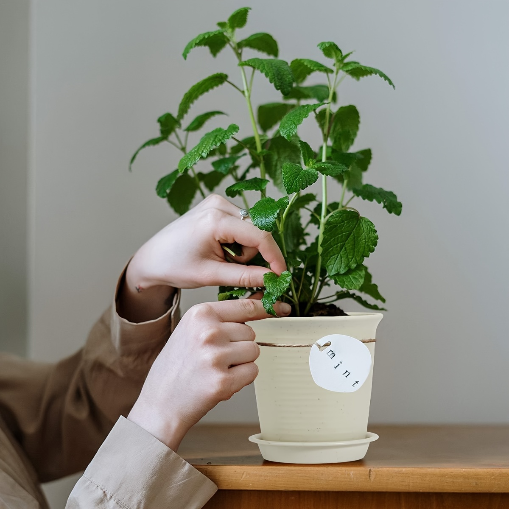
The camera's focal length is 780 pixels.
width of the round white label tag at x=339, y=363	5.5 cm
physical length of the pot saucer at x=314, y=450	10.4 cm
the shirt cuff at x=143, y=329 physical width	7.6 cm
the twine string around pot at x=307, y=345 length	10.4 cm
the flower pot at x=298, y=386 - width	12.9 cm
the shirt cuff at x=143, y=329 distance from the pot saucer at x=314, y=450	25.5 cm
